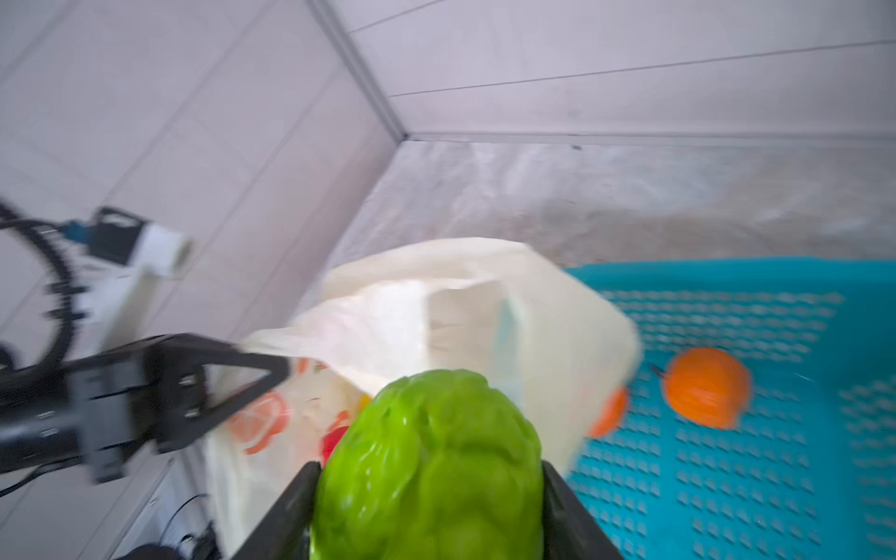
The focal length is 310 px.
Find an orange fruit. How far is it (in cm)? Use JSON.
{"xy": [705, 386], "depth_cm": 23.8}
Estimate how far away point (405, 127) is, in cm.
70.6
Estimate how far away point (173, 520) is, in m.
0.542
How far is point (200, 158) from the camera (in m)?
0.527
